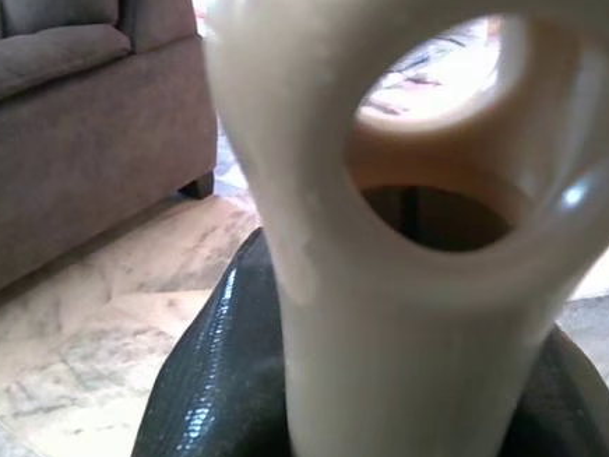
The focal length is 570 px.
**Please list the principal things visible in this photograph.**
Sofa, cream object with opening, glossy black item, patterned floor

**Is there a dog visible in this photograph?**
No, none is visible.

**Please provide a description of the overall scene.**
A smooth, cream-coloured object with a rounded opening dominates the foreground, with a glossy black, textured item behind it. A brownish-grey upholstered sofa with a dark foot stands at the left on a light, patterned floor. Bright light enters from the background.

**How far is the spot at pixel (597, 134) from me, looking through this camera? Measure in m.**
0.05 metres.

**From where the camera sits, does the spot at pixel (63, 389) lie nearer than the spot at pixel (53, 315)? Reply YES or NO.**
YES.

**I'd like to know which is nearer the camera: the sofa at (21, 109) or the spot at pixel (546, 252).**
The spot at pixel (546, 252).

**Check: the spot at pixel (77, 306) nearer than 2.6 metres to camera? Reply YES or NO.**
YES.

